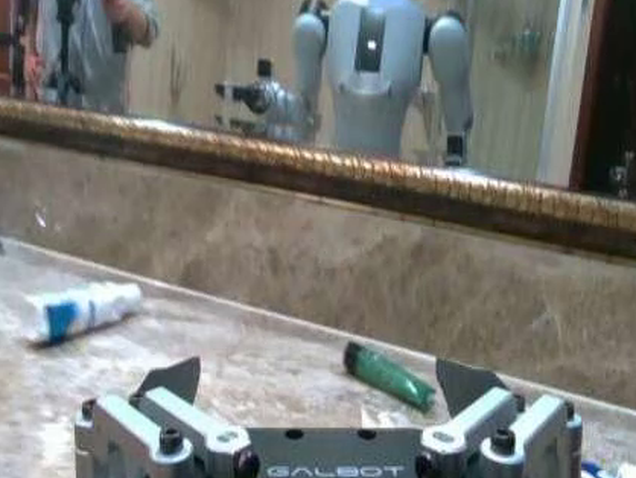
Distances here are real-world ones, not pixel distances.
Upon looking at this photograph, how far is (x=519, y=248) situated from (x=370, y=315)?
0.192 m

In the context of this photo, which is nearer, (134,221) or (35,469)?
(35,469)

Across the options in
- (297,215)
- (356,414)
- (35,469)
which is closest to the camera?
(35,469)

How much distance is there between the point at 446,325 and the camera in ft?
2.079

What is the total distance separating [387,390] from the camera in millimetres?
539

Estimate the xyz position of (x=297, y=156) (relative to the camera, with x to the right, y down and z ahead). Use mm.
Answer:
(-28, -81, 648)

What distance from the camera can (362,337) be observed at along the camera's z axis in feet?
2.166

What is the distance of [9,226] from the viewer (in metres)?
0.791

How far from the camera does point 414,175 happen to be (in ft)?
2.021

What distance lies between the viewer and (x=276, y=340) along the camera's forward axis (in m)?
0.620

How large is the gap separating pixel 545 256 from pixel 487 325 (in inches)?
3.57

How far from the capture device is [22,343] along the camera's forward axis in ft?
1.686

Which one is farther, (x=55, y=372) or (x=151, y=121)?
(x=151, y=121)

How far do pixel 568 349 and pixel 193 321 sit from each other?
45.2 centimetres

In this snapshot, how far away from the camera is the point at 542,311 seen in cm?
60.5

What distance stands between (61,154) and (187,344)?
36.2cm

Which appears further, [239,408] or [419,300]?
[419,300]

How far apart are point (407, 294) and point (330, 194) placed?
5.40 inches

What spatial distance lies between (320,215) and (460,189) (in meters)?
0.178

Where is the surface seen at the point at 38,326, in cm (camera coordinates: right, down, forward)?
(-29.2, 6.9, 50.4)

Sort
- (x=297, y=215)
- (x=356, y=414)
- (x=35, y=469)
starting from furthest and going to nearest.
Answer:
1. (x=297, y=215)
2. (x=356, y=414)
3. (x=35, y=469)

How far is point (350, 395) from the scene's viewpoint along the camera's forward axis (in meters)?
0.525

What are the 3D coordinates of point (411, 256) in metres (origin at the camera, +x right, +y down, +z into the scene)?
(0.117, 0.016, 0.636)
